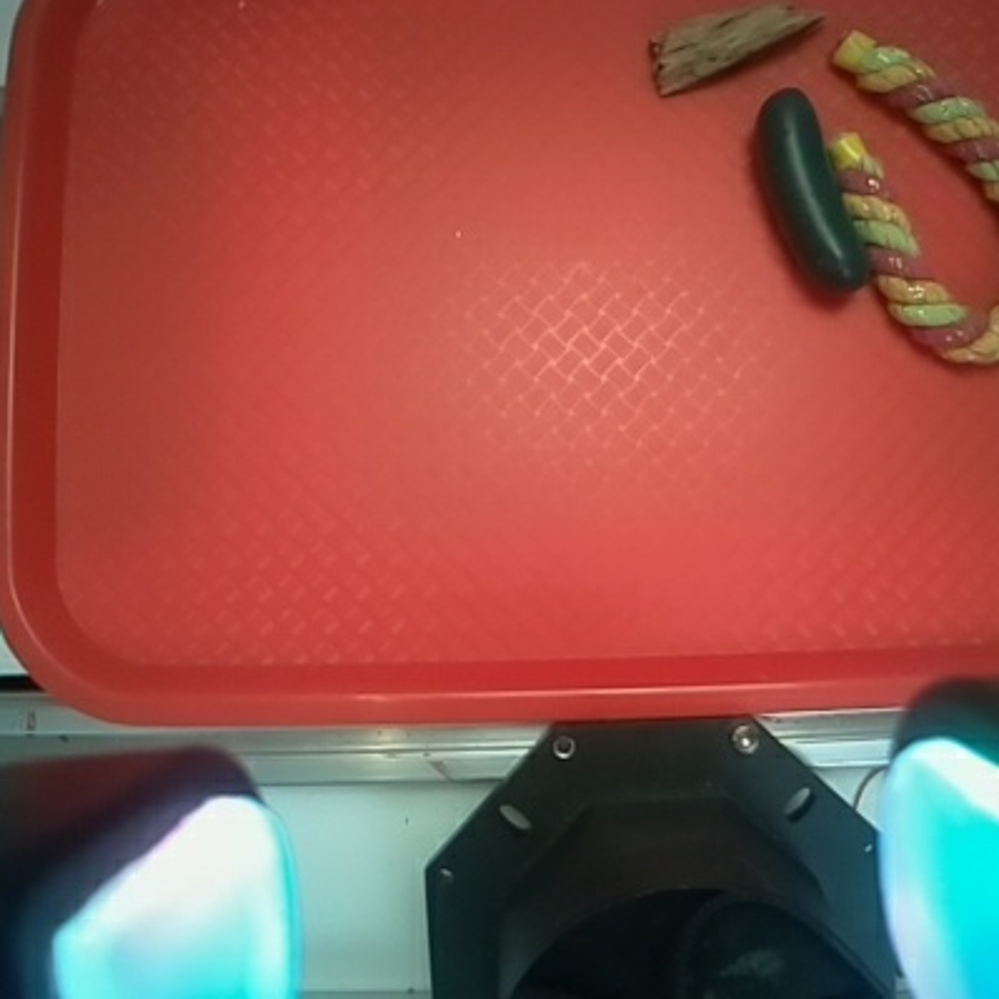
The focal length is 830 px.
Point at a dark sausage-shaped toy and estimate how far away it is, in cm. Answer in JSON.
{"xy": [802, 186], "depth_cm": 27.8}
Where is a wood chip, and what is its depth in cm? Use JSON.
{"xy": [732, 46], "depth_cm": 28.8}
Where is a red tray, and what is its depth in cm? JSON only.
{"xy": [464, 399], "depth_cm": 29.0}
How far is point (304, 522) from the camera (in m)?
0.286
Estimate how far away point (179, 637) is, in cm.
28.2
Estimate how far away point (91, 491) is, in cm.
28.4
